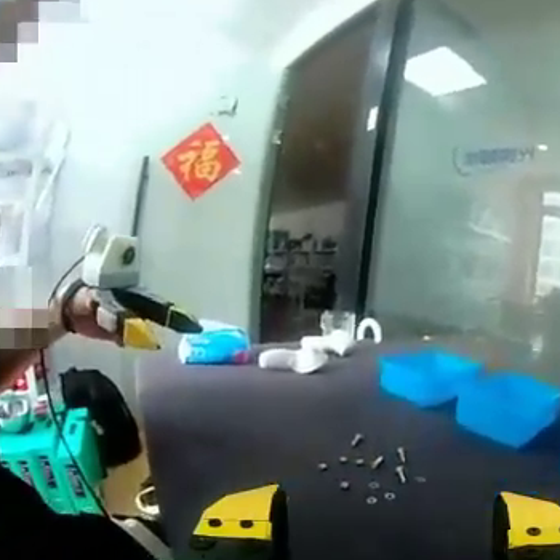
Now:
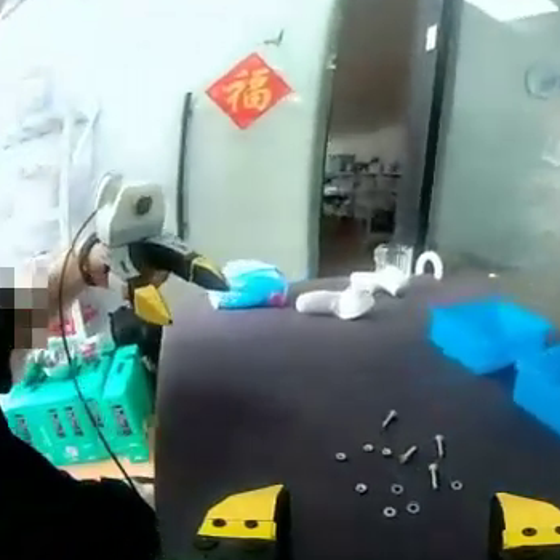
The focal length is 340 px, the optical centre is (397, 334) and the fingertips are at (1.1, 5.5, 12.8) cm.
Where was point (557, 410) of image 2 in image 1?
[496, 424]
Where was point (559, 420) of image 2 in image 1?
[498, 431]
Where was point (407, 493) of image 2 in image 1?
[382, 487]
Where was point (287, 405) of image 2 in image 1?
[263, 438]
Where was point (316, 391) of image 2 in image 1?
[289, 424]
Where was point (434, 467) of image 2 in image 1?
[400, 469]
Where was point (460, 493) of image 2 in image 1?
[424, 484]
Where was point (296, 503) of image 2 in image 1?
[291, 504]
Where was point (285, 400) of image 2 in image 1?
[261, 434]
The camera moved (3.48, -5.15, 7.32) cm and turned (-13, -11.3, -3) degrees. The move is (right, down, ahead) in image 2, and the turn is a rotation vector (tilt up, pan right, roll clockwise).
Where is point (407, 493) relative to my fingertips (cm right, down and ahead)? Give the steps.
Match in image 1: (382, 487)
Lens distortion: large, but it mostly cancels out here
Without the rotation = (382, 487) rotated by (13, 11.3, 3) degrees = (443, 403)
Disparity in y = 403 - 493 = -90 px
Pixels from centre = 403 - 334 = 69 px
Depth = (focal length × move down - pixels from centre × move ahead) / disparity = (340 × (-5.15) - 69 × 7.32) / (-90) = (-1751 - 505.08) / (-90) = -2256.08 / (-90) = 25.1 cm
Right of the camera ≈ 0.8 cm
Down from the camera ≈ 12.7 cm
Offset = (right, down, depth) - fingertips = (0.8, 12.7, 25.1) - (1.1, 5.5, 12.8) = (-0.3, 7.2, 12.3) cm
Between the fingers? no
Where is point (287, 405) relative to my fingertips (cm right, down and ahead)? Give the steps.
Match in image 1: (263, 438)
Lens distortion: too large to triangulate
Depth ≈ 34.5 cm
Right of the camera ≈ -11.8 cm
Down from the camera ≈ 7.6 cm
Offset = (right, down, depth) - fingertips = (-11.8, 7.6, 34.5) - (1.1, 5.5, 12.8) = (-12.9, 2.1, 21.7) cm
Between the fingers? no
